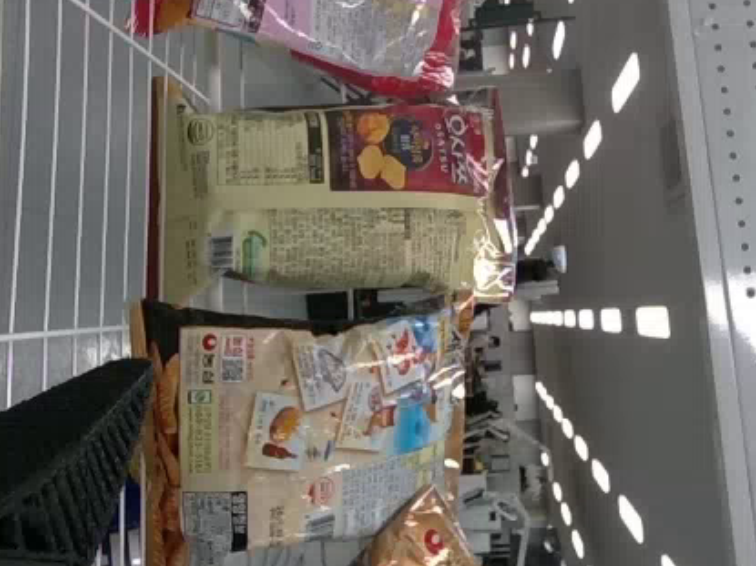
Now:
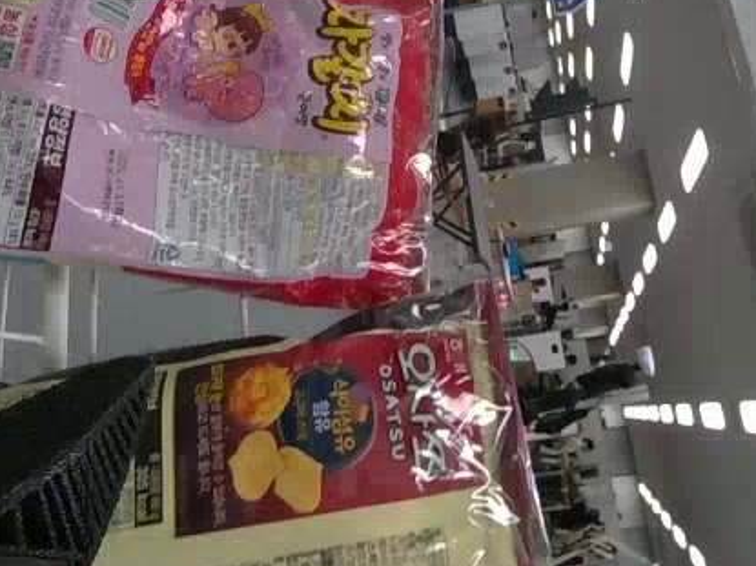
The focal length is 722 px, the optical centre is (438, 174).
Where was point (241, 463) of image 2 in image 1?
[363, 159]
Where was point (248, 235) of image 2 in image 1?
[357, 42]
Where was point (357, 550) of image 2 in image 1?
[422, 212]
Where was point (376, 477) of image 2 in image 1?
[432, 178]
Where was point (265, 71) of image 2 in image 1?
out of view
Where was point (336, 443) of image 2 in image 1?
[412, 157]
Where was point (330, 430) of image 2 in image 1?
[410, 150]
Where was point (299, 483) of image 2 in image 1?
[393, 174]
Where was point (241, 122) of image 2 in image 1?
out of view
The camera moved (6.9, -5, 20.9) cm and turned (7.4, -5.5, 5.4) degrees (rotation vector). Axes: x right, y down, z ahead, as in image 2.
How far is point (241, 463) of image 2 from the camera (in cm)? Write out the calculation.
Match in image 1: (363, 159)
Lens distortion: small
Without the rotation = (363, 159) rotated by (-7.4, 5.5, -5.4) degrees = (436, 256)
Disparity in y = 256 - 463 = -207 px
Pixels from centre = 256 - 174 = 82 px
Depth = (focal length × move down - pixels from centre × move ahead) / disparity = (722 × (-5) - 82 × 20.9) / (-207) = (-3610 - 1713.8) / (-207) = -5323.8 / (-207) = 25.7 cm
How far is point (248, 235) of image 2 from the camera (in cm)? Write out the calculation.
Match in image 1: (357, 42)
Lens distortion: small
Without the rotation = (357, 42) rotated by (-7.4, 5.5, -5.4) degrees = (420, 142)
Disparity in x = 420 - 248 = 172 px
Pixels from centre = 420 - 438 = -18 px
Depth = (focal length × move right - pixels from centre × move ahead) / disparity = (722 × 6.9 - (-18) × 20.9) / 172 = (4981.8 - (-376.2)) / 172 = 5358 / 172 = 31.2 cm
